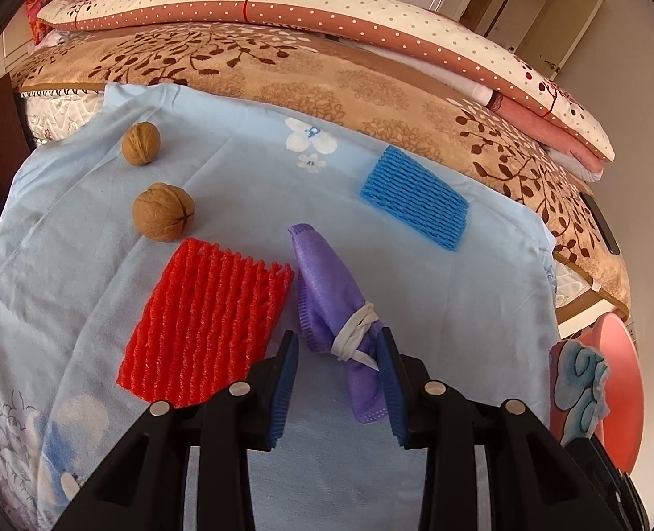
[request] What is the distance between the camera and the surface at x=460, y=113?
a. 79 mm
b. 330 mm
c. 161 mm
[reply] b
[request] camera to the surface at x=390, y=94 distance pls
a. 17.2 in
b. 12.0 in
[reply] b
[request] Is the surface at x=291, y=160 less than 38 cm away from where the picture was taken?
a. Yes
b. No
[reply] a
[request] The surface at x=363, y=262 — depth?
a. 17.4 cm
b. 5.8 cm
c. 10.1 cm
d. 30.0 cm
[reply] a
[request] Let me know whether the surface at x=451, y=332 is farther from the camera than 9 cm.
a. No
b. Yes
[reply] b
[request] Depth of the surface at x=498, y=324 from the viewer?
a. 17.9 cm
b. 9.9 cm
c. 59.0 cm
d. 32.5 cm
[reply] a
